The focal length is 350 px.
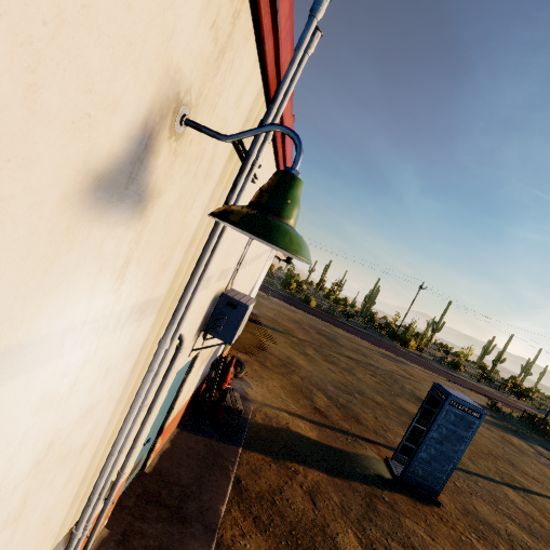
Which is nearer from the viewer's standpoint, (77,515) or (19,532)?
(19,532)

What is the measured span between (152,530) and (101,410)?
3416 millimetres

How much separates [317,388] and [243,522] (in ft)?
28.6

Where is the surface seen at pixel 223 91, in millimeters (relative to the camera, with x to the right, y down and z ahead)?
(-255, -873, 1672)

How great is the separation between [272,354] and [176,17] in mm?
14804

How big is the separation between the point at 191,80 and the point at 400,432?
14.4 m

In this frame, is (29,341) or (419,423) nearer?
(29,341)

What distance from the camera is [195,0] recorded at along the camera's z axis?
1.14 meters

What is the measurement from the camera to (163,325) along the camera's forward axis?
251cm

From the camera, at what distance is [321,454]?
8517 millimetres

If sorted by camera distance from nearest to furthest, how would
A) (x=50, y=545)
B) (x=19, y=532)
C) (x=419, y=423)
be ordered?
(x=19, y=532) < (x=50, y=545) < (x=419, y=423)

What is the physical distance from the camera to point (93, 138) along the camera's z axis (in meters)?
0.96

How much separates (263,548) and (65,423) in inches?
188

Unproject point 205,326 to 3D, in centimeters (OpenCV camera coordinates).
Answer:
(-85, 63, 410)

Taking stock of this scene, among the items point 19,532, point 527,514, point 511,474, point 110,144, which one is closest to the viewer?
point 110,144

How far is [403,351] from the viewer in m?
39.3

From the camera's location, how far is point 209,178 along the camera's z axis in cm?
203

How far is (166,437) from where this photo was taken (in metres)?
5.92

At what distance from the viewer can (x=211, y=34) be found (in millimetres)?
1335

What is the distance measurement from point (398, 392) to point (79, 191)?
20766mm

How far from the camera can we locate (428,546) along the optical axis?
696cm

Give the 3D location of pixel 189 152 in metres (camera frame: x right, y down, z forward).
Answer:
(-0.41, -0.57, 1.62)

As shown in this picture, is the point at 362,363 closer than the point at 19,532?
No
